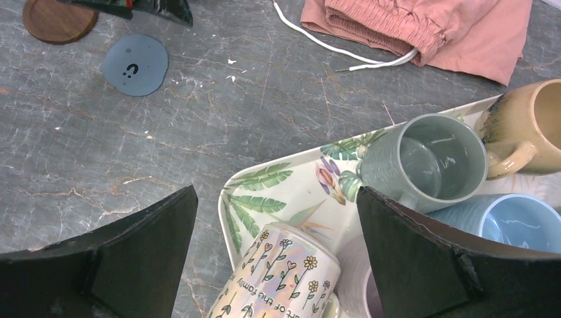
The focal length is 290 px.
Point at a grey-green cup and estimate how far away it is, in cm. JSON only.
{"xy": [423, 167], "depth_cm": 34.3}
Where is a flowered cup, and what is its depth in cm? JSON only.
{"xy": [279, 286], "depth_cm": 22.7}
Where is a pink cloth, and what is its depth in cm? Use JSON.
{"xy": [466, 33], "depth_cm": 38.8}
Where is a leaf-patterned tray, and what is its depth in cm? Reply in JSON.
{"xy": [297, 190], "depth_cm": 34.0}
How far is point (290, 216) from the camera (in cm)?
33.2
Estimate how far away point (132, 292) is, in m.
0.09
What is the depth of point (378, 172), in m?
0.30
